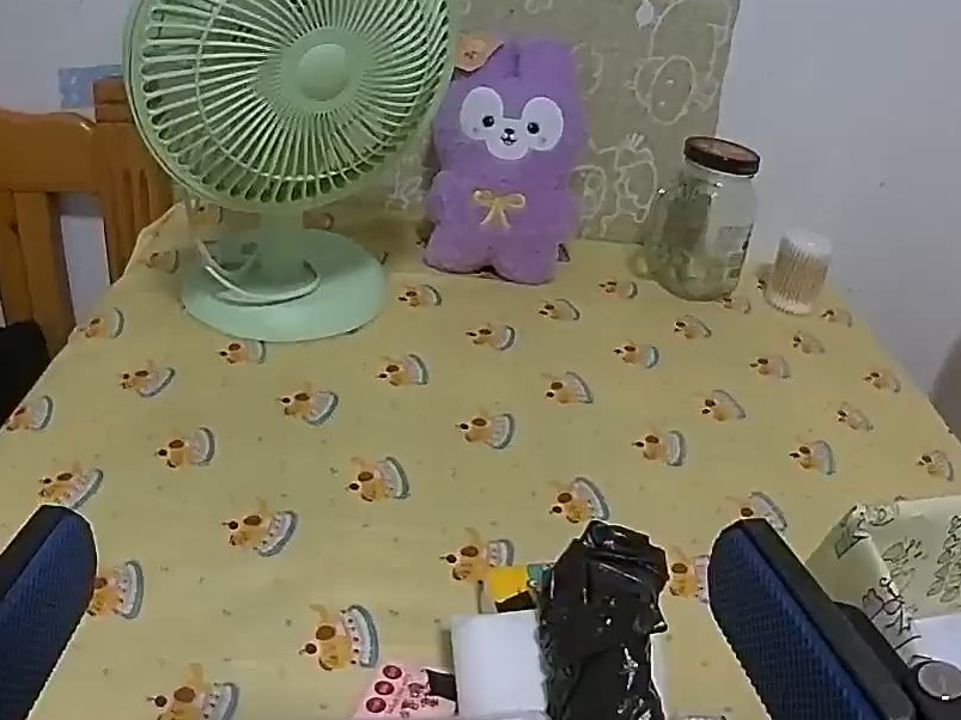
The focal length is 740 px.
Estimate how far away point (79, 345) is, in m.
0.515
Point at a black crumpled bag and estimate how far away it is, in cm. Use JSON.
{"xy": [601, 645], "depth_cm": 24.6}
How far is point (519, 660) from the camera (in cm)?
27.3
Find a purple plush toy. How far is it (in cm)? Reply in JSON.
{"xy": [505, 164], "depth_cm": 62.0}
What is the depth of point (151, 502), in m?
0.385
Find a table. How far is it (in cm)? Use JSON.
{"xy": [342, 422], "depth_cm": 46.7}
